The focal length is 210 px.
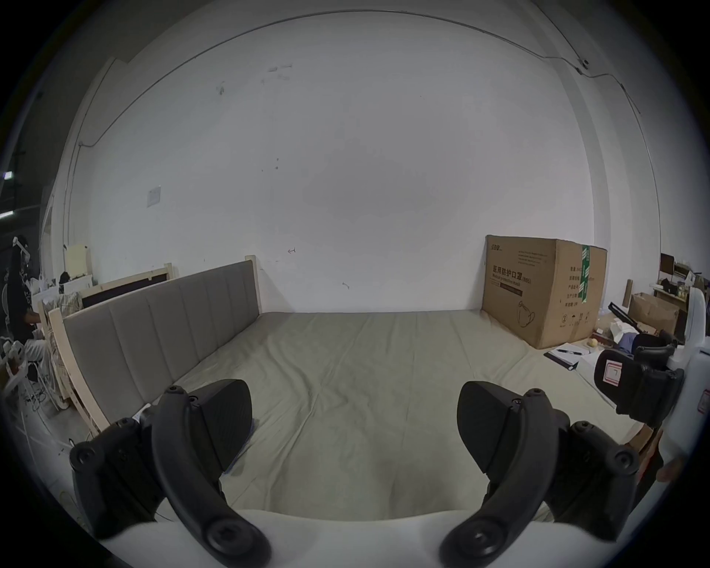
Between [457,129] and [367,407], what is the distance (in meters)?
1.57

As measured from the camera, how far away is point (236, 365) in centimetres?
69.8

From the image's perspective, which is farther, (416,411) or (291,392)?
(291,392)

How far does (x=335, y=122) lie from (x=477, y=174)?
96.6 cm

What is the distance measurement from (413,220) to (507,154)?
89.1 centimetres

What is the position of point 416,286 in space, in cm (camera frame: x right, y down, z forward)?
(38.1, 1.1, 126.5)

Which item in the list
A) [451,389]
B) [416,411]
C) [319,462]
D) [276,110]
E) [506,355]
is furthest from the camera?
[276,110]

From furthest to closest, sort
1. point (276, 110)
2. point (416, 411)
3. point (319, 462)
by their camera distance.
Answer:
1. point (276, 110)
2. point (416, 411)
3. point (319, 462)

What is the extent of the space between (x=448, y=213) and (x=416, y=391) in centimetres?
103.5

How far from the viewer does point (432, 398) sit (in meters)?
0.54

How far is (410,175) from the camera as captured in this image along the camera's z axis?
1.12 m

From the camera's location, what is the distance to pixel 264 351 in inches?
32.27

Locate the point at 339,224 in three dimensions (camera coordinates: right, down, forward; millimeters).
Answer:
(-93, -358, 1210)

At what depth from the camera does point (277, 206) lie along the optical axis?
120.0cm

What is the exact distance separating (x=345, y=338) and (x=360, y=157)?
1.03 metres

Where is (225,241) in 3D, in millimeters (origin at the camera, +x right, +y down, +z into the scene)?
(-896, -303, 1259)

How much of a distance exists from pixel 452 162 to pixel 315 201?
34.90 inches

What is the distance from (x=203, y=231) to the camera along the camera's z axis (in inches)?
49.16

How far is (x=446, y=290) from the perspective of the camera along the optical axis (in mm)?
1261

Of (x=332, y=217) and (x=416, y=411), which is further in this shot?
(x=332, y=217)

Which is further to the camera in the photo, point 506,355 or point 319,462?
point 506,355

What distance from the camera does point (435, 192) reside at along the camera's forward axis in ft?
3.72

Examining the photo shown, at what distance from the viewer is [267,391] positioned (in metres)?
0.57
